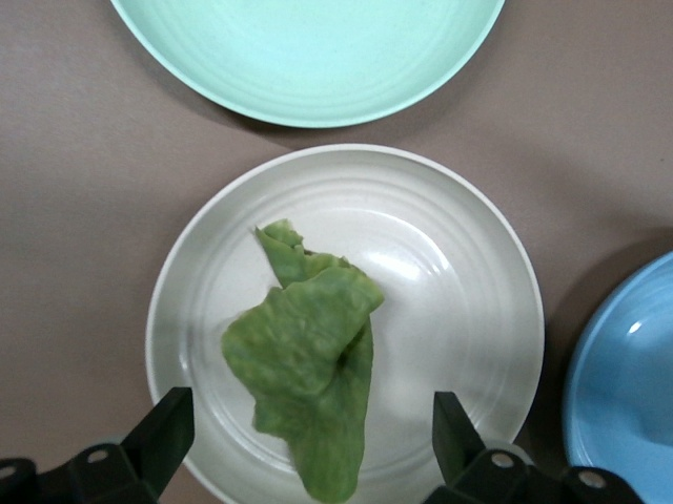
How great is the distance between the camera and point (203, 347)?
0.684 ft

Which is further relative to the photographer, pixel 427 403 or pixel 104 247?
pixel 427 403

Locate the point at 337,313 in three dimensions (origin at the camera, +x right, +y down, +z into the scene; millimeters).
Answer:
(-1, 27, 191)

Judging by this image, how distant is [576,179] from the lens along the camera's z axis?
0.763ft

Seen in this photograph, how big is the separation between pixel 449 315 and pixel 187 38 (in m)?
0.193

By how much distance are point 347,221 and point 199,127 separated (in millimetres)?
90

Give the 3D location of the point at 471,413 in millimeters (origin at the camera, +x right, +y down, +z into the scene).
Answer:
(73, 87, 225)

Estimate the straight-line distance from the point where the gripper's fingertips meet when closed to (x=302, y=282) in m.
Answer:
0.058

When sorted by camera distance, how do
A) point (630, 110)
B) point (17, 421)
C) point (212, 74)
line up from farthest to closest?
point (630, 110) > point (17, 421) > point (212, 74)

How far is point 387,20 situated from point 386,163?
0.252 feet

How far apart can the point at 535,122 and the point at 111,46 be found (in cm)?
22.7

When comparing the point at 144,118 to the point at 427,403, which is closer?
the point at 144,118

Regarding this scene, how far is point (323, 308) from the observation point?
0.627 feet

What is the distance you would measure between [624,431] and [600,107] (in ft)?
0.631

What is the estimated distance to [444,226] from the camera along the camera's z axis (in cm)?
21.6

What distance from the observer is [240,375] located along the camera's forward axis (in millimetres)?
202

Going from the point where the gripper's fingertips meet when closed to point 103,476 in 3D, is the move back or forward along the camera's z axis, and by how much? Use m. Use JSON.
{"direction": "back", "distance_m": 0.069}

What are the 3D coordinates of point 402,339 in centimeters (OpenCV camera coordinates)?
(3.5, 4.6, 22.6)

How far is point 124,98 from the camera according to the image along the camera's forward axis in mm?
204

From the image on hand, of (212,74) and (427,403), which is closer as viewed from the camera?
(212,74)

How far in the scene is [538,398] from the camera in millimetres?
242

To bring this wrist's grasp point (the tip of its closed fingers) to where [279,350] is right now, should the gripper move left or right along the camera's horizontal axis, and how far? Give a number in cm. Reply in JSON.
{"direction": "left", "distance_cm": 1.9}

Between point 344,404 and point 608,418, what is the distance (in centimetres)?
16.8

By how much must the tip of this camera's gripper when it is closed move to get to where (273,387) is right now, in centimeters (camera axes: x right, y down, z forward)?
(-2.2, 0.2, 3.3)

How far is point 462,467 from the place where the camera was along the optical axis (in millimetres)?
115

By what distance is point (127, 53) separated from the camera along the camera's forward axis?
203 millimetres

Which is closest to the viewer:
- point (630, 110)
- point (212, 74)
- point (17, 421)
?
point (212, 74)
